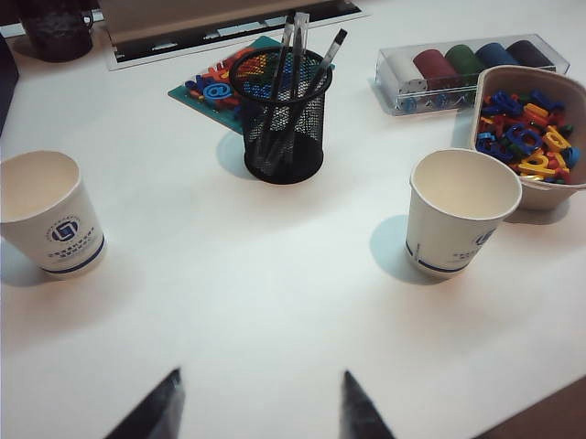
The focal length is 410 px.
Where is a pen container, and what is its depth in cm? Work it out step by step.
Position in the image: (285, 116)
Endpoints: (280, 69), (280, 183)
Apparent size = 183 - 69 = 114 px
Physical size ~ 10.6 cm
Depth = focal length * physical size / apparent size = 410 * 10.6 / 114 = 38.1 cm
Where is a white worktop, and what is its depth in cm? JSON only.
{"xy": [275, 303], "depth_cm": 33.0}
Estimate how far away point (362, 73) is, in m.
0.544
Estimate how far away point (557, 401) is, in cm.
28.2
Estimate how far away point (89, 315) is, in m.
0.324
